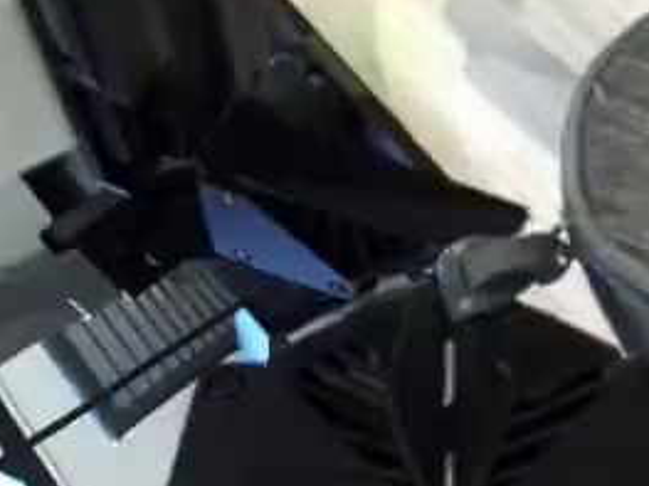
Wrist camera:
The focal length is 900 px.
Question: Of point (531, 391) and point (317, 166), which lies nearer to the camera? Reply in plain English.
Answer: Point (531, 391), by the look of it.

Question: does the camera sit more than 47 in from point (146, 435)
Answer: yes

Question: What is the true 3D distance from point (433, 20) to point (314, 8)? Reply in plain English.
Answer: Looks like 3.8 in.

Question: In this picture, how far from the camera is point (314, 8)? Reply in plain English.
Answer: Its depth is about 17.6 in.

